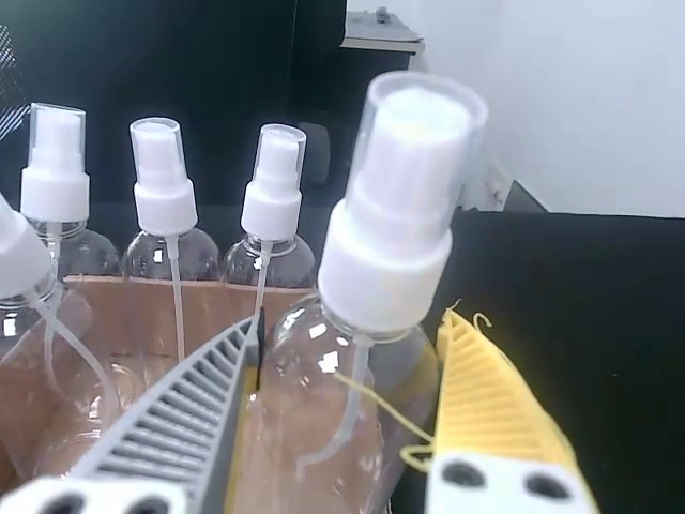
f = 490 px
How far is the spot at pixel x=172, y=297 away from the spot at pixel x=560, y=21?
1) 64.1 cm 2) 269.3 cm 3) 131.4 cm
3
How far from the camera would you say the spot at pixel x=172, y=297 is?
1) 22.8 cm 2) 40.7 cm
1
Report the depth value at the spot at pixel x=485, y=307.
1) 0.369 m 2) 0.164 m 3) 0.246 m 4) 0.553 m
1
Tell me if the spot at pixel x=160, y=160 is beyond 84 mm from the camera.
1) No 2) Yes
2
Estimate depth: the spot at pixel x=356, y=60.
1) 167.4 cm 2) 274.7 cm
1
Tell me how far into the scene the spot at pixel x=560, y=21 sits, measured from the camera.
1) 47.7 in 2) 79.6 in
1
